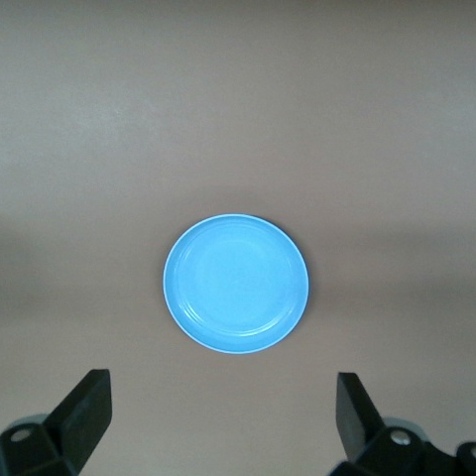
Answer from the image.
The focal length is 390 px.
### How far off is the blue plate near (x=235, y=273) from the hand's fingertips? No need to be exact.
I'd put it at 0.38 meters.

